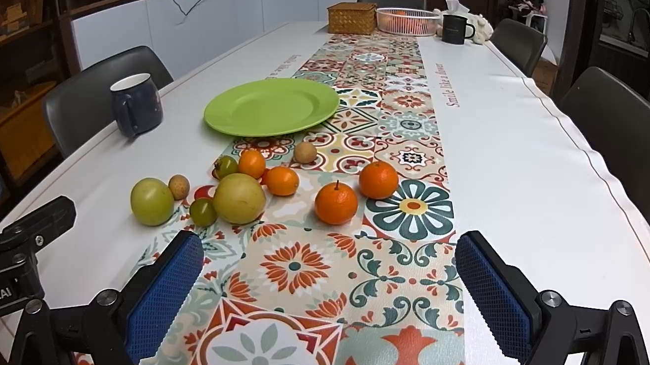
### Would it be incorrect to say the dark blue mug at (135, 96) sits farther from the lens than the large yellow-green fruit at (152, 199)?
no

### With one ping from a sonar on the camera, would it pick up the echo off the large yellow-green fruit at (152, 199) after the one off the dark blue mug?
no

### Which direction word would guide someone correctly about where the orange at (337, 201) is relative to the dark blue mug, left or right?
right

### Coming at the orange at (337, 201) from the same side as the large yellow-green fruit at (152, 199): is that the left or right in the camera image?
left

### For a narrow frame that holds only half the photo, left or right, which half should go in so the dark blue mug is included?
left

